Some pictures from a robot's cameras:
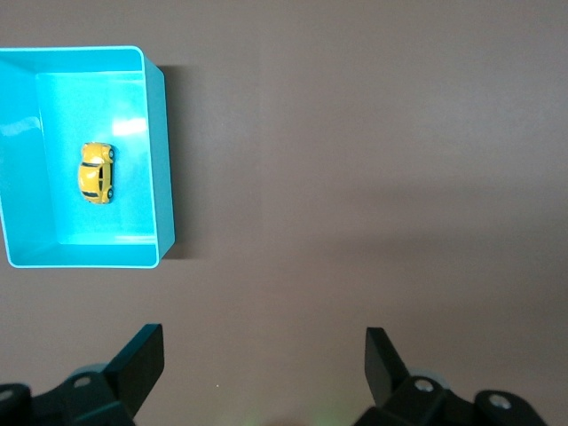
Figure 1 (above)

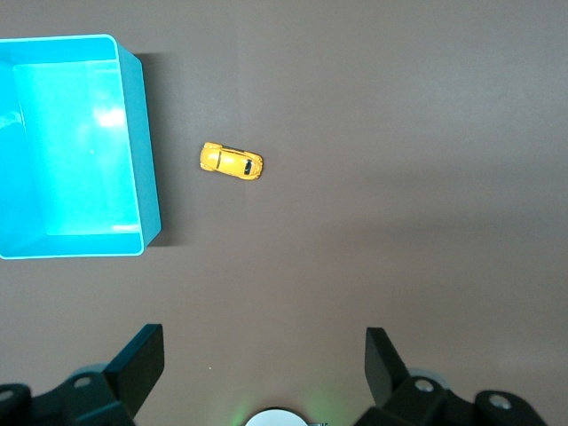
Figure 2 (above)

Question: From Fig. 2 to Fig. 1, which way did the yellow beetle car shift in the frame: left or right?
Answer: left

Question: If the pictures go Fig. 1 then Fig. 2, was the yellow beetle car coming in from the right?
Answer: no

